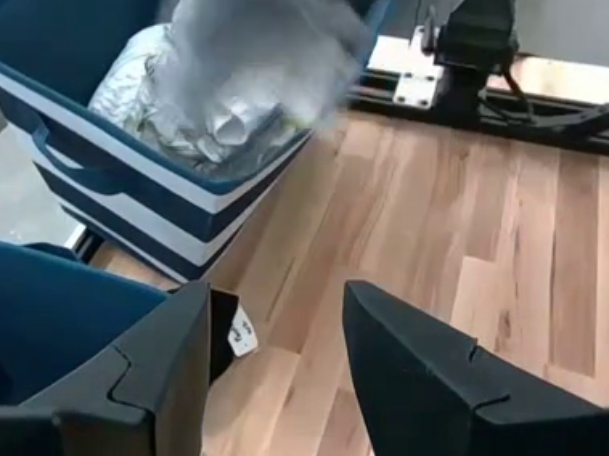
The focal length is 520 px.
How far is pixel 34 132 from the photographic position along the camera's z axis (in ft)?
1.32

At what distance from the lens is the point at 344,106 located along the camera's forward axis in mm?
773

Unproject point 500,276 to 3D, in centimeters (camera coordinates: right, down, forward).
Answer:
(21.2, 5.3, 60.3)

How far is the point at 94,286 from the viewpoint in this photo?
0.30 metres

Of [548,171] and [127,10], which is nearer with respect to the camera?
[127,10]

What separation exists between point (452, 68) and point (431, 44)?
15.4cm

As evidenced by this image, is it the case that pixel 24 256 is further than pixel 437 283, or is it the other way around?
pixel 437 283

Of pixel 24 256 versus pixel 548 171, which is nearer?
pixel 24 256

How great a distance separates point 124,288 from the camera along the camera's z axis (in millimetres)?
294

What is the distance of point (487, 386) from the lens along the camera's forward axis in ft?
0.22

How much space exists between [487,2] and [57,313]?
0.55 meters

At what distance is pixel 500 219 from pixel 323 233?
209 millimetres

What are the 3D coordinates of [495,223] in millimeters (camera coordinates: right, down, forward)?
(223, -5, 648)

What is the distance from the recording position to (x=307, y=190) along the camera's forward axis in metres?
0.68

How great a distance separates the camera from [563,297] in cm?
58.9

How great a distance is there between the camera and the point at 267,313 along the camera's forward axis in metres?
0.57

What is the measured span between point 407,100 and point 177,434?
2.408 ft

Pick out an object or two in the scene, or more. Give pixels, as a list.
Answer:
- grey garment (270,20)
